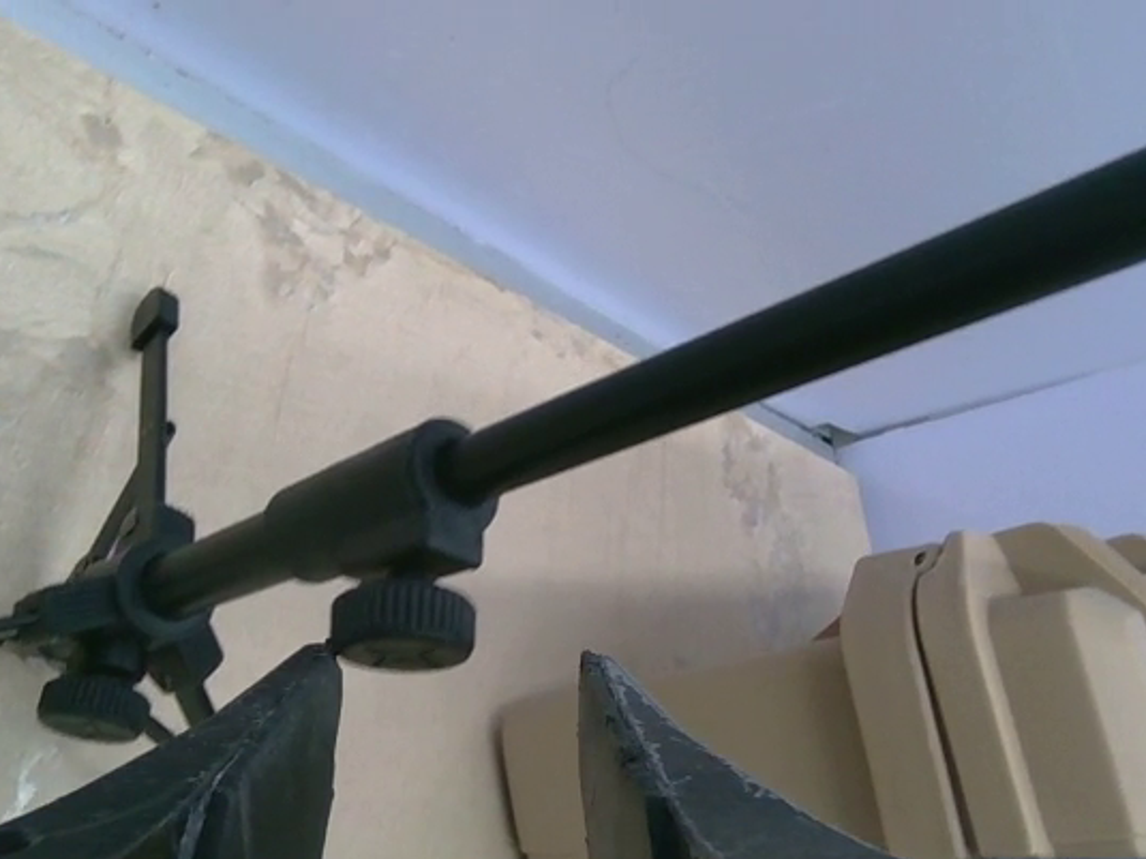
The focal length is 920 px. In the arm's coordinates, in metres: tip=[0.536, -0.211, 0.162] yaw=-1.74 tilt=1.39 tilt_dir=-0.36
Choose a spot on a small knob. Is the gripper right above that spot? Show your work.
Small knob: pixel (403, 622)
Going straight down, the gripper lands at: (63, 787)
Gap right in the image ≈ -0.018 m, ignoring height (the point only appears right of the landing spot because of the viewpoint)
Gap up in the image ≈ 0.001 m
Image right, in the arm's axes = (cos(yaw), sin(yaw)) = (cos(-1.74), sin(-1.74)) = (-0.168, -0.986)
Image up, in the arm's axes = (-sin(yaw), cos(yaw)) = (0.986, -0.168)
Move = gap right · image right + gap up · image up = -0.018 · (-0.168, -0.986) + 0.001 · (0.986, -0.168) = (0.004, 0.018) m
Goal = tip + move = (0.536, -0.211) + (0.004, 0.018) = (0.540, -0.193) m
Length of the move = √(0.004² + 0.018²) = 0.018 m
Lined up (within 0.02 m)? 0.018 < 0.02, so yes
